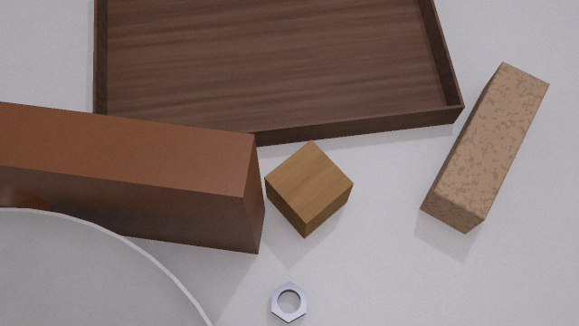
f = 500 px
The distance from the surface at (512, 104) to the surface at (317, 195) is 12.9 cm.
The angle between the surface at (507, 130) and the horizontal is 0°.
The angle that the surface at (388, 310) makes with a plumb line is 90°.
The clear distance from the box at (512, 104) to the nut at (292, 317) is 8.6 cm.
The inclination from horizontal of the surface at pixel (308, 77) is 0°.
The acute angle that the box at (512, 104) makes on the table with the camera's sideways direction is 59°.
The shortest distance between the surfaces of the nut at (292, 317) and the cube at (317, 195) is 2.7 cm.
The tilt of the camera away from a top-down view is 22°.
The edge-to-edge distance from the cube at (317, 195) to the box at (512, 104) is 4.4 cm.
